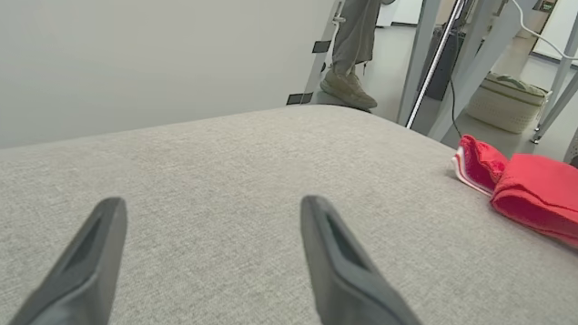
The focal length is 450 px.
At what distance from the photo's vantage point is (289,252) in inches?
9.72

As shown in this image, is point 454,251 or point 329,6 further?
point 329,6

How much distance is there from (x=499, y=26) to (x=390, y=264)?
3.376ft

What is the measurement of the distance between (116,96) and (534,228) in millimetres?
456

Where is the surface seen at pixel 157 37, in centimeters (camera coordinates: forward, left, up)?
(54.9, 16.5, 15.9)

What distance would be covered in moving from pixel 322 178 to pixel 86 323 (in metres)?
0.286

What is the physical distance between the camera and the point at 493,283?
29.0 cm

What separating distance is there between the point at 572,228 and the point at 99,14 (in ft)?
1.585

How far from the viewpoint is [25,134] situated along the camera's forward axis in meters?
0.475

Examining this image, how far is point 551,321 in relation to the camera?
0.899 ft

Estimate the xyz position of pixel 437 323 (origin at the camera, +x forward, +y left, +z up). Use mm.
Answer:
(235, -72, -80)

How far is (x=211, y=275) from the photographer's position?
0.688 ft

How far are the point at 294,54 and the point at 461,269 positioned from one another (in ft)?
1.751

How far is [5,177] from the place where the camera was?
238 millimetres

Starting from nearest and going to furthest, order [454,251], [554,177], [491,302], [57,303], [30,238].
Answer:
[57,303]
[30,238]
[491,302]
[454,251]
[554,177]

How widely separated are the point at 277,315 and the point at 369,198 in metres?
0.160

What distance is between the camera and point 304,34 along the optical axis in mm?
747

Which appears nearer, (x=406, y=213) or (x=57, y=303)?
(x=57, y=303)

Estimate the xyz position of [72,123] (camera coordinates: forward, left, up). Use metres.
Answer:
(0.514, 0.266, 0.050)

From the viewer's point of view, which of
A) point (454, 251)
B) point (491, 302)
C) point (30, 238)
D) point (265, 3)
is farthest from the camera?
point (265, 3)

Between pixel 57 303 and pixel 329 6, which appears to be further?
pixel 329 6

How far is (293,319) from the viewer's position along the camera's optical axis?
201 millimetres

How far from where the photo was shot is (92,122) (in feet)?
1.751
